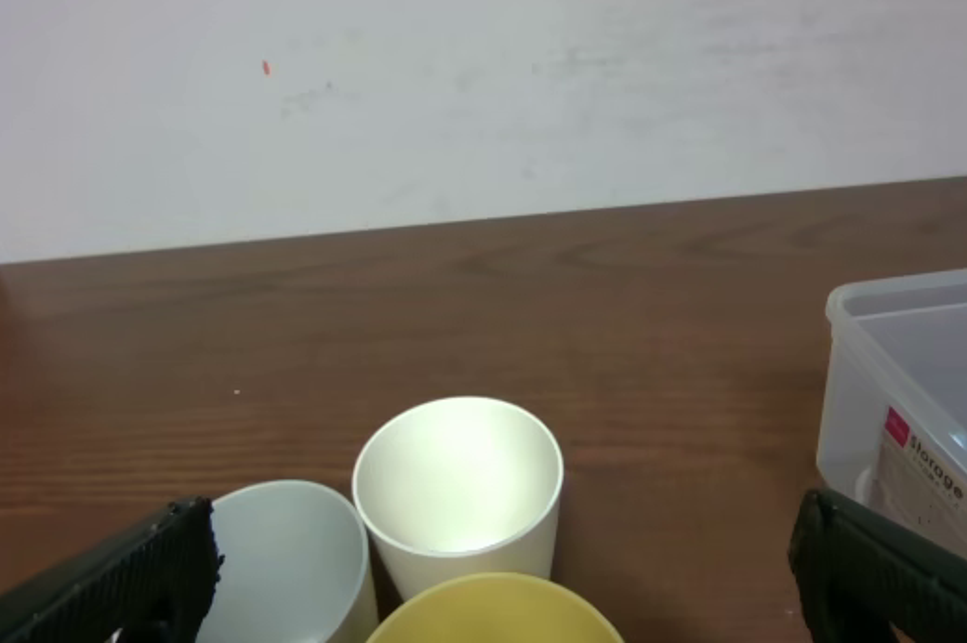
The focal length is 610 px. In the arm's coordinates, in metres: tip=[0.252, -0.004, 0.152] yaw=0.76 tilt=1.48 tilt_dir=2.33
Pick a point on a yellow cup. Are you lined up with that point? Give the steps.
Yellow cup: at (497, 612)
Going straight down, the gripper lands: below the picture
Offset right in the picture ≈ -0.005 m
Offset up in the picture ≈ 0.044 m
Picture right, in the arm's axes = (cos(yaw), sin(yaw)) = (cos(0.76), sin(0.76)) = (0.725, 0.689)
Picture up, in the arm's axes = (-sin(yaw), cos(yaw)) = (-0.689, 0.725)
Move = offset right * picture right + offset up * picture up = -0.005 * (0.725, 0.689) + 0.044 * (-0.689, 0.725) = (-0.034, 0.028) m
Goal = tip + move = (0.252, -0.004) + (-0.034, 0.028) = (0.218, 0.024) m
Distance to move = sqrt((-0.034)^2 + 0.028^2) = 0.044 m
Lined up (within 0.02 m)? 0.044 >= 0.02, so no
